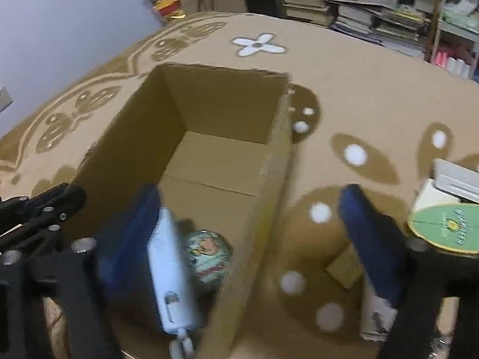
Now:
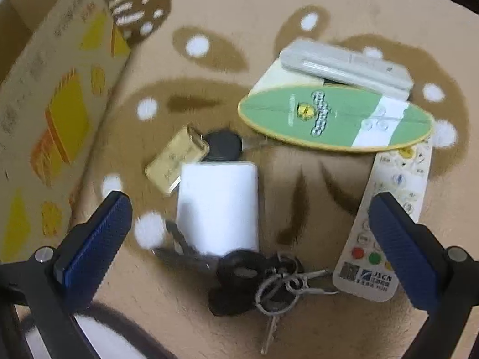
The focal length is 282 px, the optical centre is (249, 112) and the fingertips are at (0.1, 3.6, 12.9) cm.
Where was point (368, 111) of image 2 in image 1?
out of view
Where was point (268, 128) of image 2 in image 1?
[430, 239]
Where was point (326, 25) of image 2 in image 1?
[452, 144]
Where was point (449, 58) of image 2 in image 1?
out of view
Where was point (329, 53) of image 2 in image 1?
[464, 177]
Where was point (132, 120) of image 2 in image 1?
[308, 222]
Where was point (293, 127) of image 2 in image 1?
[445, 238]
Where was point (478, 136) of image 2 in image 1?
out of view
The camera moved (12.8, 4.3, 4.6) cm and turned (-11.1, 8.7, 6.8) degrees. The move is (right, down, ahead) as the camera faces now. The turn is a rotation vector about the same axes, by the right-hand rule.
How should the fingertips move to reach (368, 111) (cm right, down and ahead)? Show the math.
Same point in image 1: out of view, so can't triangulate
Estimated depth ≈ 19.1 cm
Right of the camera ≈ 8.6 cm
Down from the camera ≈ -0.1 cm
Offset = (right, down, depth) - fingertips = (8.6, -0.1, 19.1) - (0.1, 3.6, 12.9) = (8.5, -3.7, 6.2) cm
If I closed now, would that point be between the fingertips? no
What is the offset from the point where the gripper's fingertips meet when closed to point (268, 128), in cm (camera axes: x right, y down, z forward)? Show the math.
Same point in image 1: (430, 239)
Lens distortion: too large to triangulate
Estimated depth ≈ 19.1 cm
Right of the camera = (x - centre x) · depth / focal length = (268 - 249) · 19.1 / 282 = 1.3 cm
Down from the camera = (y - centre y) · depth / focal length = (128 - 112) · 19.1 / 282 = 1.1 cm
Offset = (right, down, depth) - fingertips = (1.3, 1.1, 19.1) - (0.1, 3.6, 12.9) = (1.2, -2.5, 6.2) cm
If I closed now, would that point be between the fingertips? no
